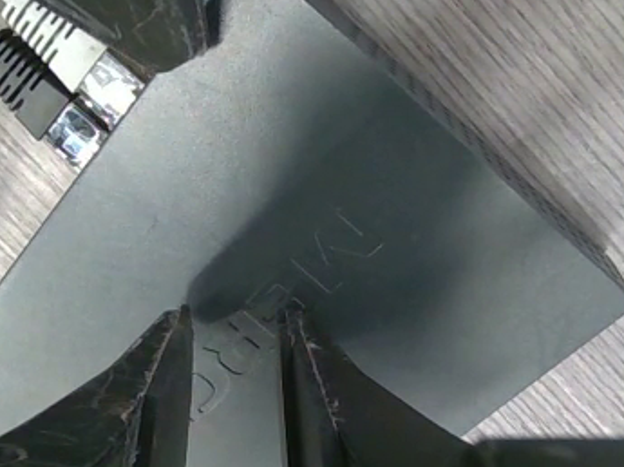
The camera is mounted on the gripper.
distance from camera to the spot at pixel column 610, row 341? Approximately 17.2 cm.
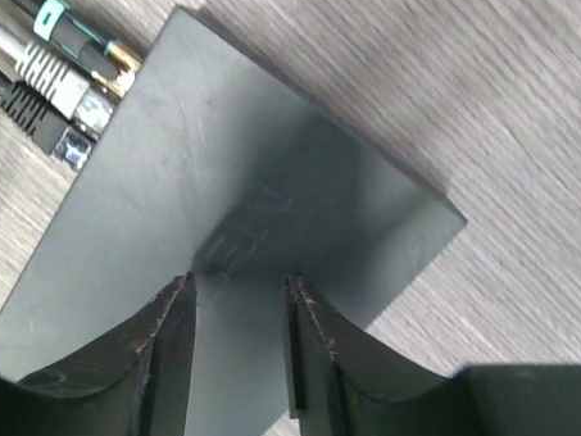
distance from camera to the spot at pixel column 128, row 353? Approximately 8.5 cm.
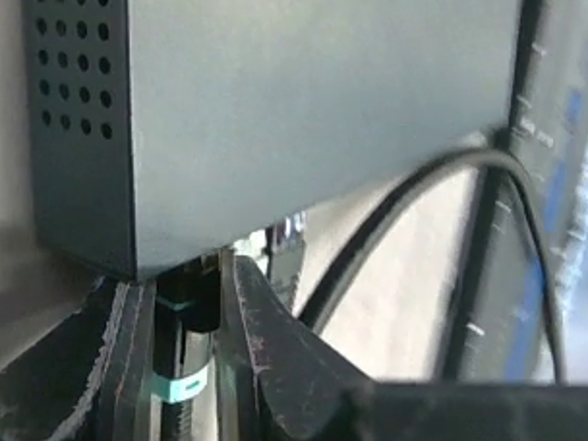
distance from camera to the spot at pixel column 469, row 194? Approximately 30.1 cm.
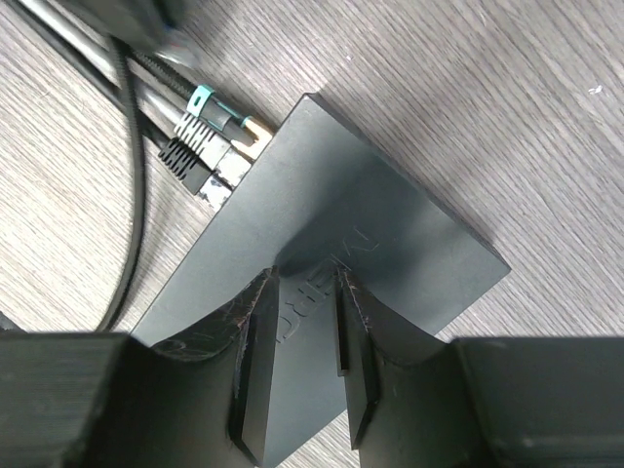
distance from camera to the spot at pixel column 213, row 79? Approximately 15.7 cm.
